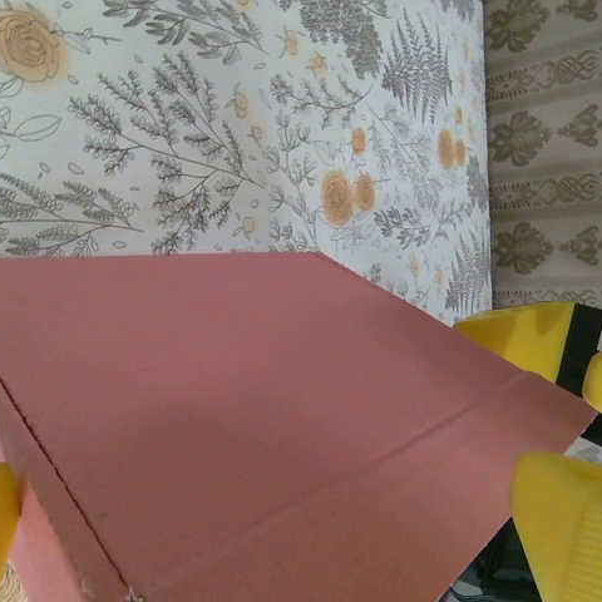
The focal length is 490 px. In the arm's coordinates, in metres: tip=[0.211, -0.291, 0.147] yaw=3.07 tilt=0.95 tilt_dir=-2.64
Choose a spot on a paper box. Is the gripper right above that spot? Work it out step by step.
Paper box: pixel (246, 427)
Going straight down, the gripper lands at: (227, 470)
Offset right in the picture ≈ 0.016 m
Offset up in the picture ≈ 0.004 m
Picture right, in the arm's axes = (cos(yaw), sin(yaw)) = (cos(3.07), sin(3.07)) = (-0.997, 0.072)
Picture up, in the arm's axes = (-sin(yaw), cos(yaw)) = (-0.072, -0.997)
Move = offset right * picture right + offset up * picture up = 0.016 * (-0.997, 0.072) + 0.004 * (-0.072, -0.997) = (-0.016, -0.003) m
Goal = tip + move = (0.211, -0.291) + (-0.016, -0.003) = (0.195, -0.294) m
Length of the move = sqrt((-0.016)^2 + (-0.003)^2) = 0.016 m
Lined up (within 0.02 m)? 0.016 < 0.02, so yes
